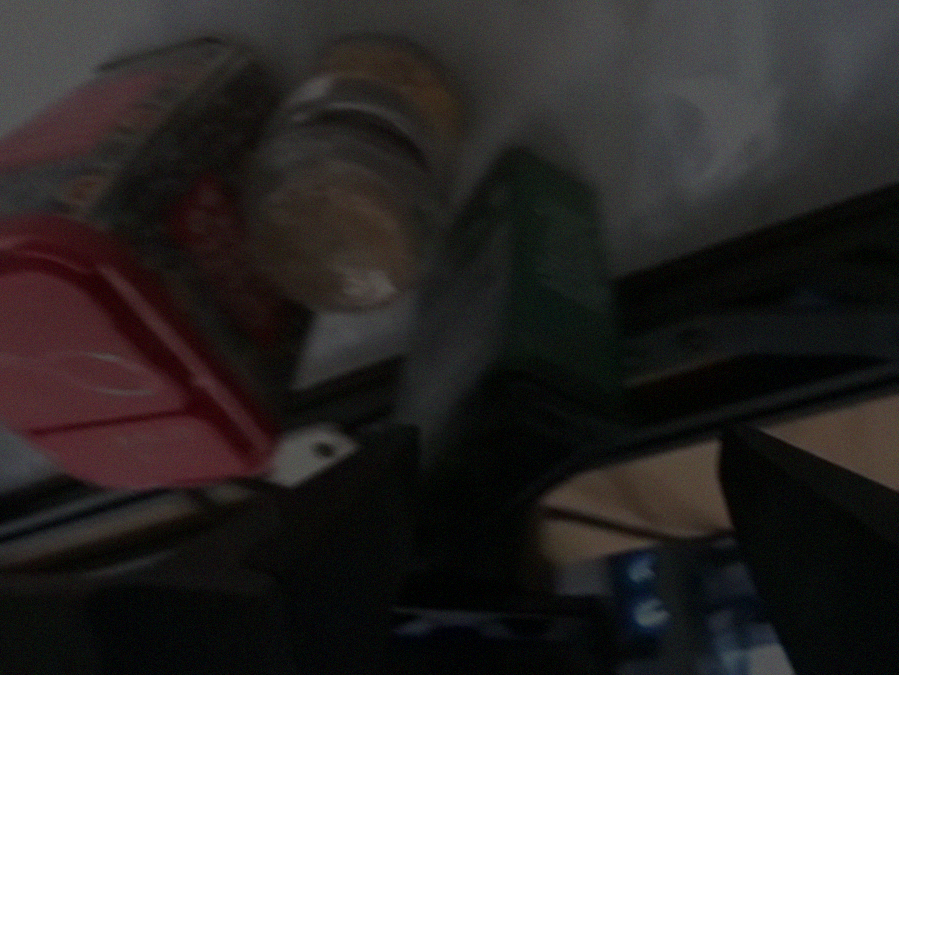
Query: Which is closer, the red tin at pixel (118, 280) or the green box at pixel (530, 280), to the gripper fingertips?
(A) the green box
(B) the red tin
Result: (A) the green box
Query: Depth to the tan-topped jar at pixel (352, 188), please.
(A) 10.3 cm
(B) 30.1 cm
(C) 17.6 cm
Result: (A) 10.3 cm
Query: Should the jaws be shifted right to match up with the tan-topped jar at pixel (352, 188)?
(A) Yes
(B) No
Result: (B) No
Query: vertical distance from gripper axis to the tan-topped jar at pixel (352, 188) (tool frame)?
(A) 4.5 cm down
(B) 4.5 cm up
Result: (B) 4.5 cm up
